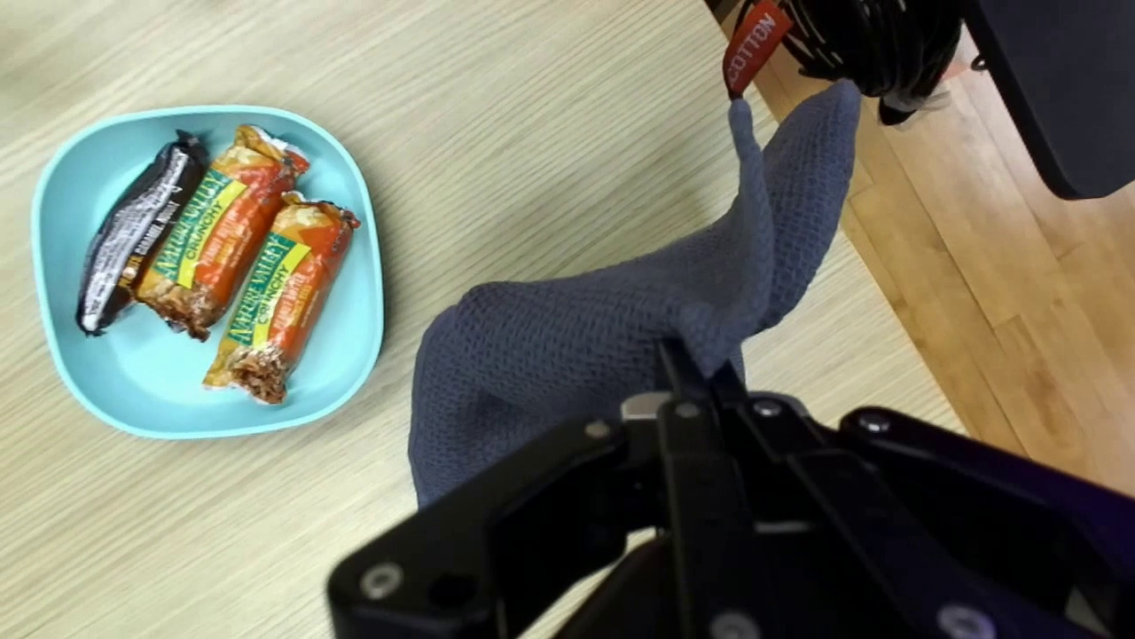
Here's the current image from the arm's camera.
### How much length does the dark-wrapped bar have, in cm? Number only.
12.3

### Can you tell how far the dark-wrapped bar is from the camera, in cm? Number only.
36.6

### What's the depth of the light blue bowl in this frame, in cm? Number only.
39.3

